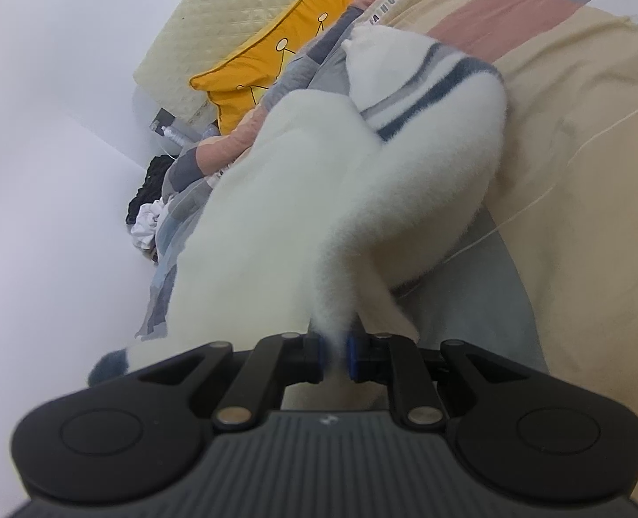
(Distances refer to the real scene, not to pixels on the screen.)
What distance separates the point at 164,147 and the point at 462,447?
176.2 centimetres

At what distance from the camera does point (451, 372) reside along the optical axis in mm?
77

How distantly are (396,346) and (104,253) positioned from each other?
1525 millimetres

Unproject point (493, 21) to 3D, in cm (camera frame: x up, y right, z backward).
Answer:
(28.7, 21.1, -27.3)

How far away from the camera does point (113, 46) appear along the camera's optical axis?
101.2 cm

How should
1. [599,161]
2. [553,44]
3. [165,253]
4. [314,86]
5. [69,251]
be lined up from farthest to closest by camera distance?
[69,251] > [165,253] > [314,86] > [553,44] > [599,161]

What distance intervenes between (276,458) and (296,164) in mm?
325

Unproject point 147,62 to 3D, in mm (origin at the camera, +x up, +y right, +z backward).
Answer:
(810, -733, -1043)

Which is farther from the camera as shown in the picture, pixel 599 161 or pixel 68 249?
pixel 68 249

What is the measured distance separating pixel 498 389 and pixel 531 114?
217 millimetres

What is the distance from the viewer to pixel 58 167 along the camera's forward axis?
1.171 m

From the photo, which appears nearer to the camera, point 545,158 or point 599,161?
point 599,161

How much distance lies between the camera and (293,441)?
51 millimetres

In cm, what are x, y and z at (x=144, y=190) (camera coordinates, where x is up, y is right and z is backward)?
(31.4, -82.6, -135.9)

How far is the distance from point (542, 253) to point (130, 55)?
161.4cm

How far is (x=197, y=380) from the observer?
0.232 ft

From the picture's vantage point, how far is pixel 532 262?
0.152m

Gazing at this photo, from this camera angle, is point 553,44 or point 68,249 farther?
point 68,249

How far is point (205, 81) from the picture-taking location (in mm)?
979

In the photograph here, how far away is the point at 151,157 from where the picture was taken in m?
1.537

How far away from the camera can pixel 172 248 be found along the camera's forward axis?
0.879m

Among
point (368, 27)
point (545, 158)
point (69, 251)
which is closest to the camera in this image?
point (545, 158)

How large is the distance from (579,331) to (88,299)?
4.841ft
